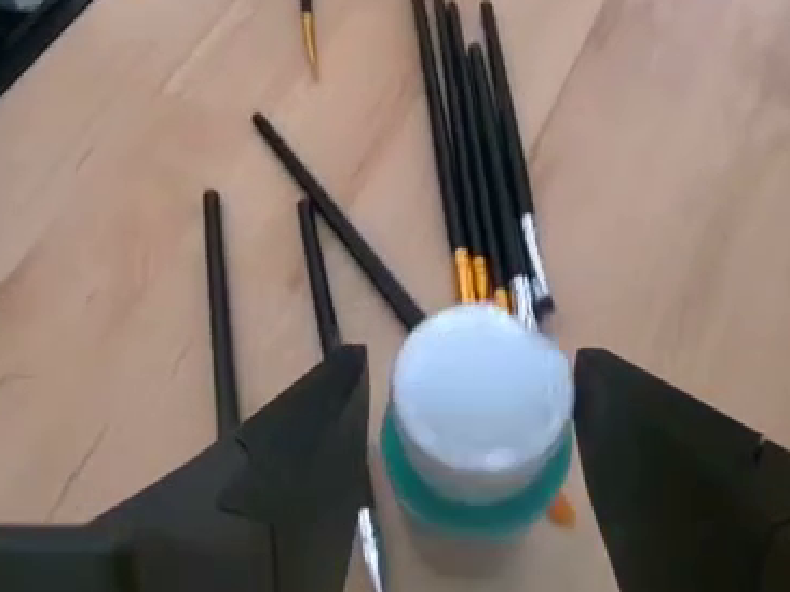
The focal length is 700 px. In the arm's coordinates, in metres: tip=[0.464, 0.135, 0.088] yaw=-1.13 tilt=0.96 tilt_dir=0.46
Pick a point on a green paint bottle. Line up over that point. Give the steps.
Green paint bottle: at (475, 431)
Spot straight below the gripper: (482, 413)
Gap right in the picture ~ -0.002 m
Gap up in the picture ~ -0.009 m
Picture right, in the arm's axes = (cos(yaw), sin(yaw)) = (cos(-1.13), sin(-1.13)) = (0.427, -0.904)
Picture up, in the arm's axes = (-sin(yaw), cos(yaw)) = (0.904, 0.427)
Move = gap right * picture right + gap up * picture up = -0.002 * (0.427, -0.904) + (-0.009) * (0.904, 0.427) = (-0.009, -0.002) m
New position = tip + move = (0.464, 0.135) + (-0.009, -0.002) = (0.455, 0.133) m
Length of the move = sqrt((-0.009)**2 + (-0.002)**2) = 0.009 m
Lined up to begin with (within 0.02 m)? 0.009 < 0.02, so yes
